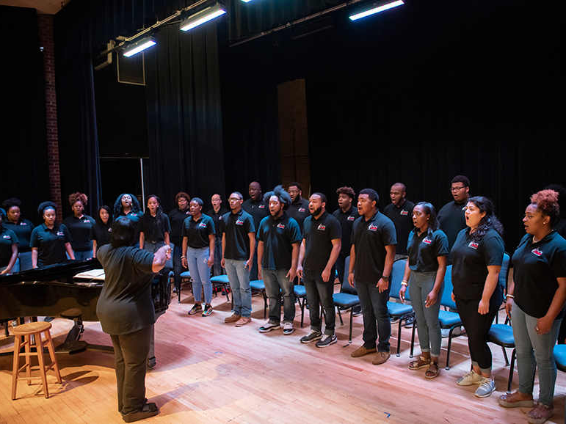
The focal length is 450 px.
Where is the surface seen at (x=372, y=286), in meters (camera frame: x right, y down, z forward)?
(0.84, 0.70, 4.23)

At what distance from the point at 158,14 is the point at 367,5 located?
11.4ft

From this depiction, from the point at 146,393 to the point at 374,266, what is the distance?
89.5 inches

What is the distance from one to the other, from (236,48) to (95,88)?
3.13m

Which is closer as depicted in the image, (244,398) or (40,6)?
(244,398)

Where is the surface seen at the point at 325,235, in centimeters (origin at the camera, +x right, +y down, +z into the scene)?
(44, 24, 464)

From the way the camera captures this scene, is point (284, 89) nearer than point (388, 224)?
No

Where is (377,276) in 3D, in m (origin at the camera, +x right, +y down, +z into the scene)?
(0.88, 0.59, 4.18)

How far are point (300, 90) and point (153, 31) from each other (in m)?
3.70

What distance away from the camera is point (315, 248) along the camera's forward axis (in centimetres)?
468

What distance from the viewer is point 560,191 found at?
4.37 metres

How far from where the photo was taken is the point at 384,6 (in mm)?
5846

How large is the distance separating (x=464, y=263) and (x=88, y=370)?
3.62 m

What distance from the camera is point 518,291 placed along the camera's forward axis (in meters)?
3.09

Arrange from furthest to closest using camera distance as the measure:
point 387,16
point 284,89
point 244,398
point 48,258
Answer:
point 284,89, point 387,16, point 48,258, point 244,398

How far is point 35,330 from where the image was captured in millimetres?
3870

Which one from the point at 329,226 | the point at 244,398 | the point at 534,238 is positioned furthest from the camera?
the point at 329,226

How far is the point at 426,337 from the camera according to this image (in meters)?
4.06

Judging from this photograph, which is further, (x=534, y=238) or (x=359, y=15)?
(x=359, y=15)

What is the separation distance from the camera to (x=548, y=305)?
2.94 m

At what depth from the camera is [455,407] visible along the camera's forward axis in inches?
130

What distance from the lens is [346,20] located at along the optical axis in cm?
787

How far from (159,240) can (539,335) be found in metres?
4.96
